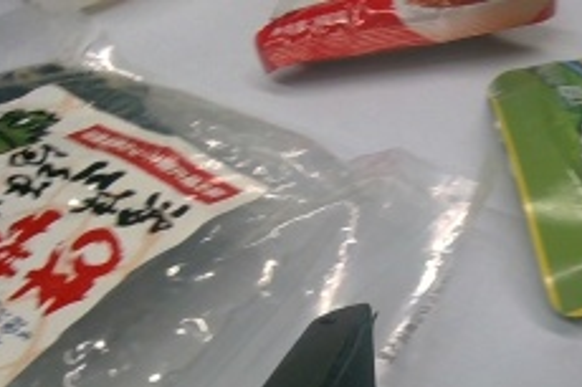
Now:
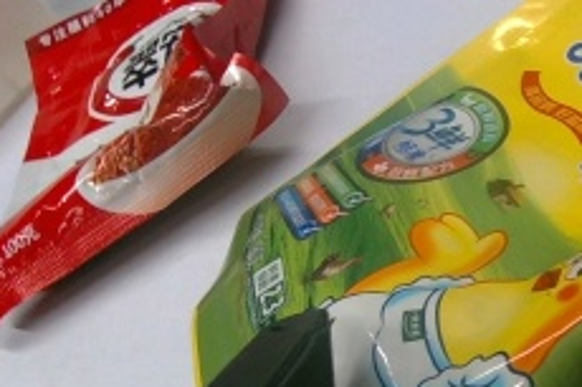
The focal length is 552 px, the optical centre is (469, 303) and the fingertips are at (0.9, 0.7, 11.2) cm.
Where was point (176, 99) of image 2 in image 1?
out of view
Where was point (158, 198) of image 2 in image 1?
[449, 32]
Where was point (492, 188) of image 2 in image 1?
out of view
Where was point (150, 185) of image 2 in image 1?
[447, 22]
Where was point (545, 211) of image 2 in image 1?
out of view
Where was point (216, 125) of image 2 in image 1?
[511, 3]
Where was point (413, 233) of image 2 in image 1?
out of view
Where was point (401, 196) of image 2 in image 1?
out of view
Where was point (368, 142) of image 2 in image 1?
out of view
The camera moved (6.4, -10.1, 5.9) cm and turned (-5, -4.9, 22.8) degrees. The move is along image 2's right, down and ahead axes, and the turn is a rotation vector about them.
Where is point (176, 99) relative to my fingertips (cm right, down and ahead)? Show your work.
Match in image 1: out of view, so can't triangulate
Depth ~ 18.2 cm
Right of the camera ~ -9.8 cm
Down from the camera ~ -6.8 cm
From the fingertips = (right, down, depth) - fingertips = (-9.8, -6.8, 18.2) - (0.9, 0.7, 11.2) = (-10.7, -7.5, 7.0) cm
Between the fingers? no
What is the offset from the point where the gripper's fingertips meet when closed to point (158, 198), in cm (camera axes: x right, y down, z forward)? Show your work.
Match in image 1: (449, 32)
Lens distortion: small
With the camera's turn undone = (449, 32) rotated by (5, 4.9, -22.8) degrees = (378, -6)
Disparity in x = 378 - 158 = 220 px
Pixels from centre = 378 - 469 = -91 px
Depth = (focal length * move right - pixels from centre * move ahead) / disparity = (552 * 6.4 - (-91) * 5.9) / 220 = (3532.8 - (-536.9)) / 220 = 4069.7 / 220 = 18.5 cm
Right of the camera = (x - centre x) * depth / focal length = (158 - 469) * 18.5 / 552 = -10.4 cm
Down from the camera = (y - centre y) * depth / focal length = (198 - 303) * 18.5 / 552 = -3.5 cm
From the fingertips = (right, down, depth) - fingertips = (-10.4, -3.5, 18.5) - (0.9, 0.7, 11.2) = (-11.3, -4.2, 7.3) cm
Between the fingers? no
